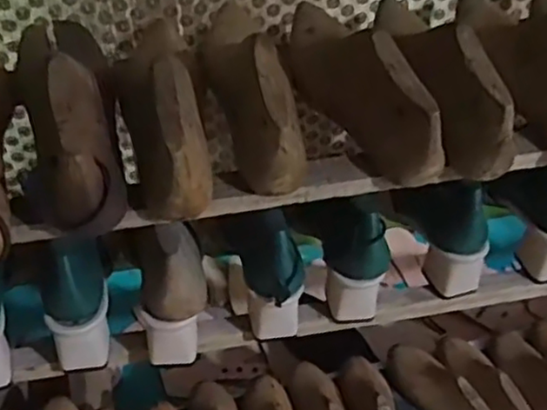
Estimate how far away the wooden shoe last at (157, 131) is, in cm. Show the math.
Opposite edges: (146, 27), (188, 219)
Real size ≈ 16.1 cm
Size in the image = √((188 - 146)² + (219 - 27)²) = 197 px
Focal length ≈ 660 px
Distance from the camera = focal length × real size / size in the image = 660 × 16.1 / 197 = 53.9 cm
